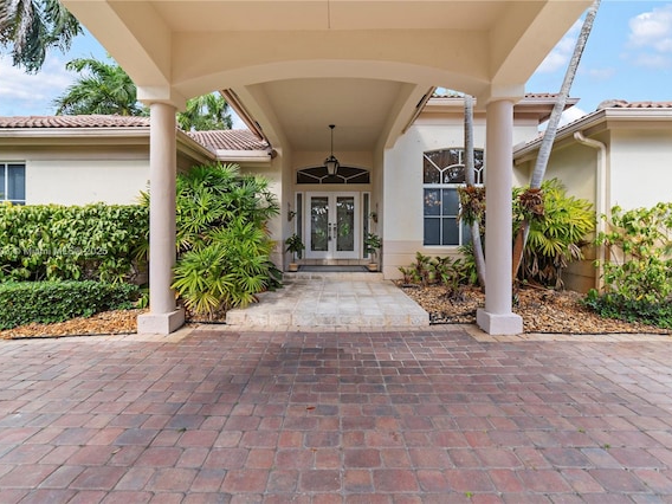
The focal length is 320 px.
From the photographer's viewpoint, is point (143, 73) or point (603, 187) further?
point (603, 187)

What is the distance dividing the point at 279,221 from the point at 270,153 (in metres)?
1.63

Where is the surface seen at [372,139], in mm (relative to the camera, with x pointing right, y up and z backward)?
(925, 2912, -8192)

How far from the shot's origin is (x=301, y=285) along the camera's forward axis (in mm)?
6614

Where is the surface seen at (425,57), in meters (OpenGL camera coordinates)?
(1.08, 2.35, -3.84)

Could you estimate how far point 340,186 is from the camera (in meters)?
9.55

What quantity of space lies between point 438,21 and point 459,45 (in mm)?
394

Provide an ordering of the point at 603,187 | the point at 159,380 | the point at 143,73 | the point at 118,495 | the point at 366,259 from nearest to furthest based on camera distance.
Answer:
the point at 118,495
the point at 159,380
the point at 143,73
the point at 603,187
the point at 366,259

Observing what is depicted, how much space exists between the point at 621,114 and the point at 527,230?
225 cm

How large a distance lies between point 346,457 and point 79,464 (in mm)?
1523

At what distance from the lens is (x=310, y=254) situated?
31.9ft

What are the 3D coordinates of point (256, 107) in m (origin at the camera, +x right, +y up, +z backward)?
(-1.36, 2.45, -5.37)

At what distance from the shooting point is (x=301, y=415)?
2.29m

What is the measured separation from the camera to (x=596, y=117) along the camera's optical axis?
5065 mm

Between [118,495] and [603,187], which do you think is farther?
[603,187]

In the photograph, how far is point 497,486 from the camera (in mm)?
1657

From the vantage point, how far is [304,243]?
31.8ft

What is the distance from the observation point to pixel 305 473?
5.71 feet

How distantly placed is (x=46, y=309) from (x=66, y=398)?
8.22ft

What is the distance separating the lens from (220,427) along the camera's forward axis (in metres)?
2.14

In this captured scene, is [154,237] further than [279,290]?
No

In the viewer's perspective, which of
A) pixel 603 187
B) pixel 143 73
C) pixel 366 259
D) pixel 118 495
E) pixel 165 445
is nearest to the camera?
pixel 118 495

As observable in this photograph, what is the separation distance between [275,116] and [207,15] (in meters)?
2.89
